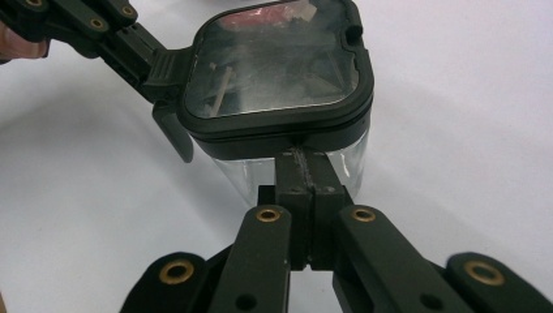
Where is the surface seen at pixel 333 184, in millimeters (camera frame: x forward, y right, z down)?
(77, 16, 8)

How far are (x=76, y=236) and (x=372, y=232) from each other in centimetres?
20.9

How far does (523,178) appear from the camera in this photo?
0.501 feet

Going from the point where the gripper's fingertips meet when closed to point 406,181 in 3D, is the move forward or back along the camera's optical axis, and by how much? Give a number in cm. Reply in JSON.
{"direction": "forward", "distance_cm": 5.2}

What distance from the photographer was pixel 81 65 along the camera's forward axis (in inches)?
11.83

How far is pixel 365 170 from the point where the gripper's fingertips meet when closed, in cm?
7.6

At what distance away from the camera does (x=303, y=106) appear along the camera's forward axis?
0.288 ft

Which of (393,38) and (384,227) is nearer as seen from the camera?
(384,227)

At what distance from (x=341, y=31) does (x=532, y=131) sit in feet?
0.480

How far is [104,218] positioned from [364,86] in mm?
193

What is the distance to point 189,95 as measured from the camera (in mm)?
98

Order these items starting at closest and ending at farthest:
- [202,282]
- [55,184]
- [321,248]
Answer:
[202,282] < [321,248] < [55,184]

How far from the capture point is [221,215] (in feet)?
0.586

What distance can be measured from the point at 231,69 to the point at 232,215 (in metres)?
0.102

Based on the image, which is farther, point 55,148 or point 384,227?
point 55,148

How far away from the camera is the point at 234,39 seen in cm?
11.5

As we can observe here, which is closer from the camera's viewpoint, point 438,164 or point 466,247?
point 466,247

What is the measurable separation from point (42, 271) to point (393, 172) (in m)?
0.234

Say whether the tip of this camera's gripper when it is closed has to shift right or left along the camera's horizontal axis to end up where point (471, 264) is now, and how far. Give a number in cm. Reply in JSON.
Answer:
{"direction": "right", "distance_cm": 3.0}

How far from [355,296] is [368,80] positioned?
6.2 cm

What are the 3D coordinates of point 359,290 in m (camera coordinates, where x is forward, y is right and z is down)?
(0.063, 0.019, 0.030)

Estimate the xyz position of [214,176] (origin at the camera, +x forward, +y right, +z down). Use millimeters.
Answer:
(194, -42, 14)

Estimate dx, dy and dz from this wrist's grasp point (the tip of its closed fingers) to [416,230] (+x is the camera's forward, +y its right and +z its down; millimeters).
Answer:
(38, 66, 33)

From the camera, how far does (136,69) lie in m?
0.140

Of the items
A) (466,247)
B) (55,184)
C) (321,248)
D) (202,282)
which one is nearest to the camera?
(202,282)

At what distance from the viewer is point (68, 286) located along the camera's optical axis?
176 millimetres

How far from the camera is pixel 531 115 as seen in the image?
170mm
